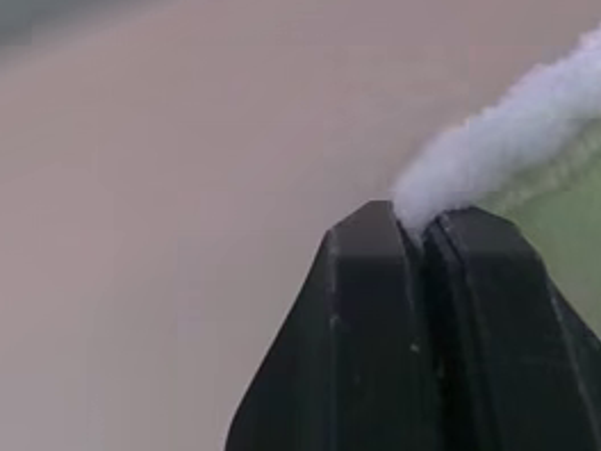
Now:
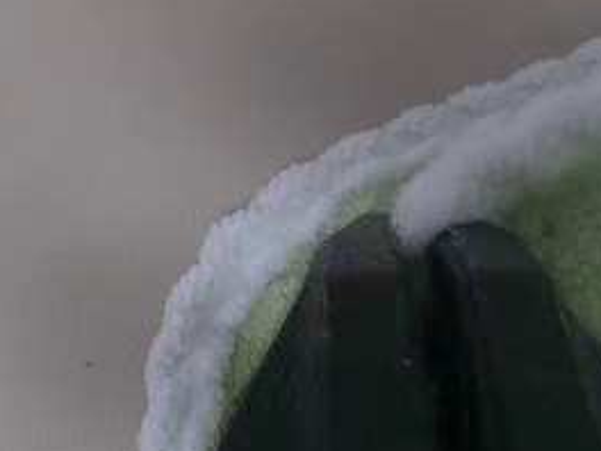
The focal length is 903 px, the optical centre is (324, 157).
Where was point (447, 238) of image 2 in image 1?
on the gripper
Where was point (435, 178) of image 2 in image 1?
moved
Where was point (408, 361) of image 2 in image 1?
on the gripper
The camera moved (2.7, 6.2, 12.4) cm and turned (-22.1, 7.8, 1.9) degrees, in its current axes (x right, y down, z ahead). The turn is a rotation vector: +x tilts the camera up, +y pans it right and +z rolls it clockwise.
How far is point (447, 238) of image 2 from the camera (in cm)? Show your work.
Match in image 1: it moves with the camera, so can't triangulate
Depth by eye ≈ 8.0 cm
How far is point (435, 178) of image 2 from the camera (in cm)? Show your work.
Match in image 1: it moved, so can't triangulate
Depth by eye ≈ 9.2 cm
